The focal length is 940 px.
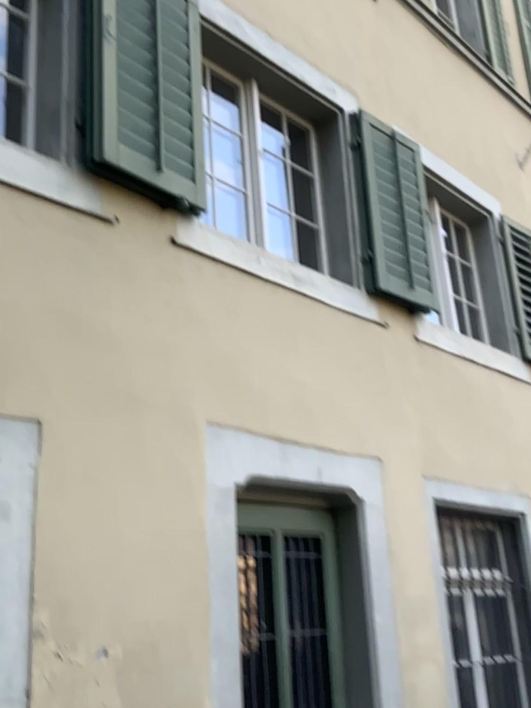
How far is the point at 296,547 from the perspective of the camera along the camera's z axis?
15.6ft

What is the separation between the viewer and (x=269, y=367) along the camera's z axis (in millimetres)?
4637

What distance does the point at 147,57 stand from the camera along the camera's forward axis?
14.2 feet

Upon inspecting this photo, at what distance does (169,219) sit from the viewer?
427cm

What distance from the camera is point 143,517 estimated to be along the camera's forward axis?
3761mm

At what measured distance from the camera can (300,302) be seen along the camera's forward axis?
195 inches

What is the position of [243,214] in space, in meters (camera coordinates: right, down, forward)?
(-0.11, -0.71, 4.80)

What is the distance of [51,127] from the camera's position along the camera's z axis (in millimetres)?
4028

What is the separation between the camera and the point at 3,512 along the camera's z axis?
329 centimetres

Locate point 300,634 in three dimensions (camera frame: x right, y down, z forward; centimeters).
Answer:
(17, 135, 465)

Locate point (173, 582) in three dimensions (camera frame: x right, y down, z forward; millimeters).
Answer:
(-356, 891, 3804)

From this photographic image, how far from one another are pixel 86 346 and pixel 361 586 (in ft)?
6.75

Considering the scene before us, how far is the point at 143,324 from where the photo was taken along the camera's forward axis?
13.2 feet
